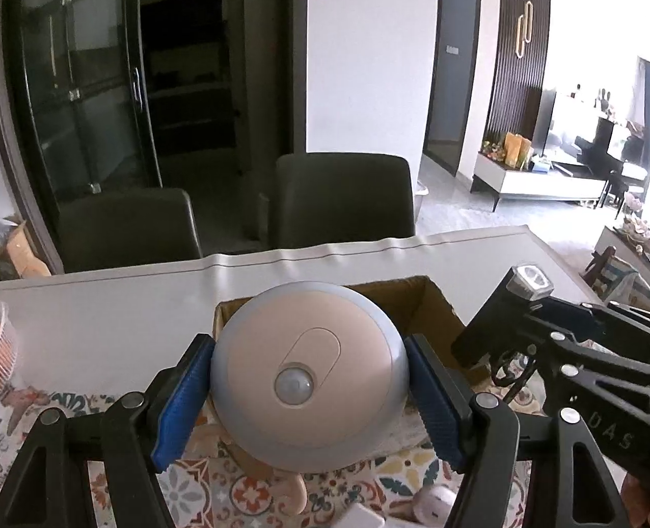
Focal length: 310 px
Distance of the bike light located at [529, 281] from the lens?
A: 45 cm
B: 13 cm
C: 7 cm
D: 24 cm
B
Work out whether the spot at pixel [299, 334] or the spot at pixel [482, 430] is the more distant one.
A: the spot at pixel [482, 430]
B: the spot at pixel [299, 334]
B
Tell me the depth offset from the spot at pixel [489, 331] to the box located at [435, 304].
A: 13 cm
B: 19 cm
B
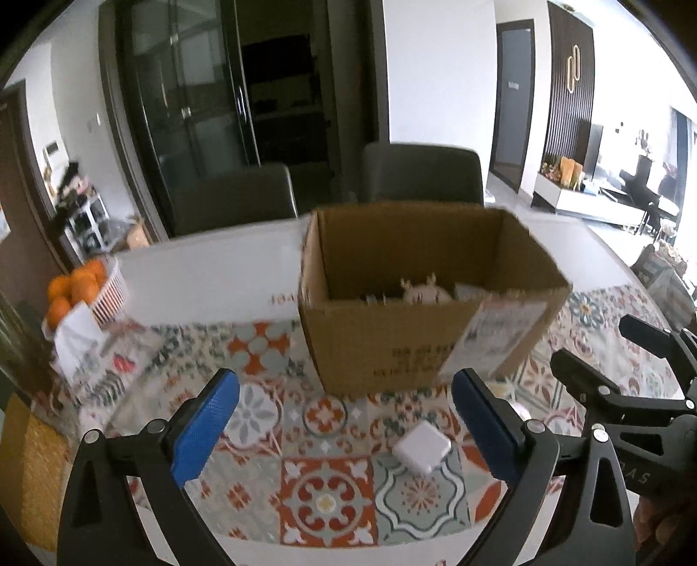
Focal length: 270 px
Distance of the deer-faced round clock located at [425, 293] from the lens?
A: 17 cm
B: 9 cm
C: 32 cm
C
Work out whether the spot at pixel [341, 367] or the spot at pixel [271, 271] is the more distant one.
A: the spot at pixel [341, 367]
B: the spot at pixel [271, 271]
B
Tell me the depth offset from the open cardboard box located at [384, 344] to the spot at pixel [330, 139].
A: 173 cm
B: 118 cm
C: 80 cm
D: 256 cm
B
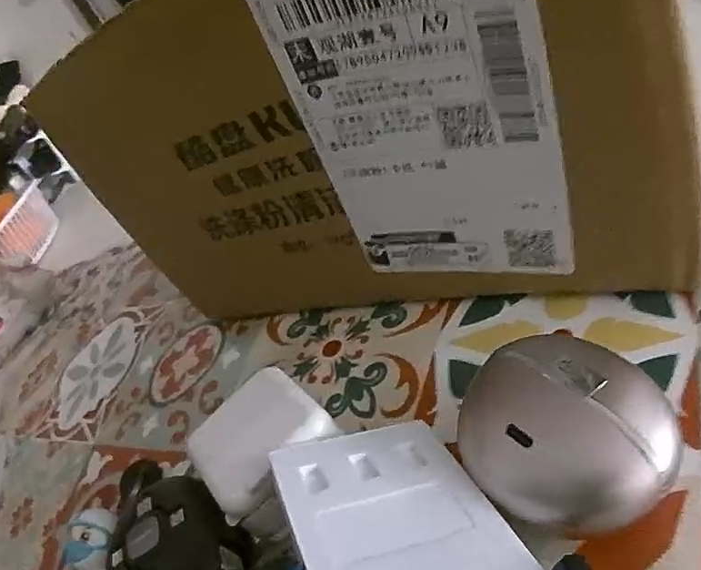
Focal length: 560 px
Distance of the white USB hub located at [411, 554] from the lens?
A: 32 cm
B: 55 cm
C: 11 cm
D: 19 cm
C
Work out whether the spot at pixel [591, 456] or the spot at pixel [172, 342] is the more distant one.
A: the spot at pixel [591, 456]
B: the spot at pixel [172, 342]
B
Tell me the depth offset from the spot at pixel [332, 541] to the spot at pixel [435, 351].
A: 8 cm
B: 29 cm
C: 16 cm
A
